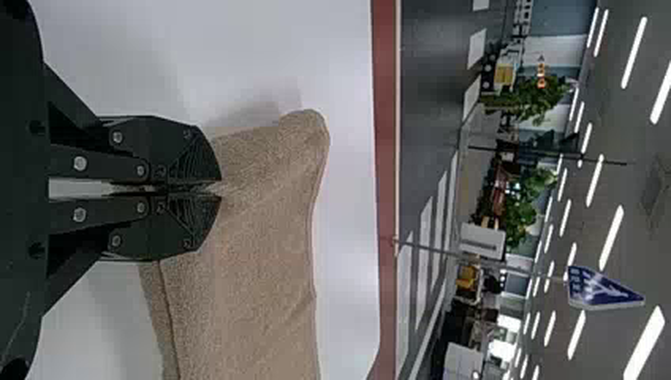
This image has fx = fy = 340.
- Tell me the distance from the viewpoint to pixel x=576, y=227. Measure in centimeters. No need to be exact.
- 845 centimeters.
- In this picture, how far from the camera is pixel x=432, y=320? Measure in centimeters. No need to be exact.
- Close to 668 centimeters.
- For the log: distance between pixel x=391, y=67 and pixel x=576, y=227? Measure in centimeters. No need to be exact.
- About 813 centimeters, straight-line.
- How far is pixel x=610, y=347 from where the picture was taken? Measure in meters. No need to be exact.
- Its depth is about 4.94 meters.
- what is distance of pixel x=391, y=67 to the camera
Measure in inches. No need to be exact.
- Pixel x=391, y=67 sits about 112 inches away.
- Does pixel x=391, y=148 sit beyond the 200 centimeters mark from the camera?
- Yes
